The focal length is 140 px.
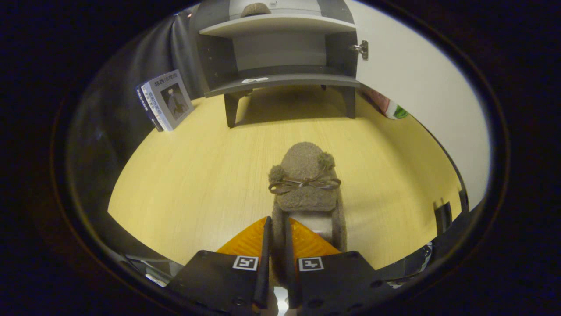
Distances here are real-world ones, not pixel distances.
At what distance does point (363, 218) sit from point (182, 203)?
1.024 ft

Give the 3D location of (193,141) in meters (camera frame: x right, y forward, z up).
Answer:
(-0.256, 0.343, 0.072)

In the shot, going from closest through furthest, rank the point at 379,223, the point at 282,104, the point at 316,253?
the point at 316,253 < the point at 379,223 < the point at 282,104

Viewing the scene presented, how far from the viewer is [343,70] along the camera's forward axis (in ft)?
1.05

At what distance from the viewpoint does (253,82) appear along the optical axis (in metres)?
0.24

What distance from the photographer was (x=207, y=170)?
26.5 centimetres

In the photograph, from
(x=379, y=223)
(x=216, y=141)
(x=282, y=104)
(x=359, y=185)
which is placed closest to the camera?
(x=379, y=223)

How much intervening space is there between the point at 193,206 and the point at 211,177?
0.07 meters

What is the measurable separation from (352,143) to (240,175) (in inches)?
9.47

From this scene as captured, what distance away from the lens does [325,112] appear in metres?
0.38

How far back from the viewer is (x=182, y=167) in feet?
0.91

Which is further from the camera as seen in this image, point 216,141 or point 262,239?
point 216,141

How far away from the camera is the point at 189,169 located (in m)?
0.27

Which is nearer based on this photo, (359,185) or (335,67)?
(359,185)

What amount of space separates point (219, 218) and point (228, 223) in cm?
1.8

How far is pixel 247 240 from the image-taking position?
98mm

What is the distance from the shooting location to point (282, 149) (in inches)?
11.27

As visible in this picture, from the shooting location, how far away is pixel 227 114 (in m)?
0.33

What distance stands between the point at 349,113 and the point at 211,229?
17.10 inches

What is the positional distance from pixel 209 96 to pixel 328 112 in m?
0.32

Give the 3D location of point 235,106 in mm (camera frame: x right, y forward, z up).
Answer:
(-125, 329, 169)

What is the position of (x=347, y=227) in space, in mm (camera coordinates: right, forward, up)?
(90, 170, -103)

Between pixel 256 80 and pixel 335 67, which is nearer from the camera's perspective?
pixel 256 80
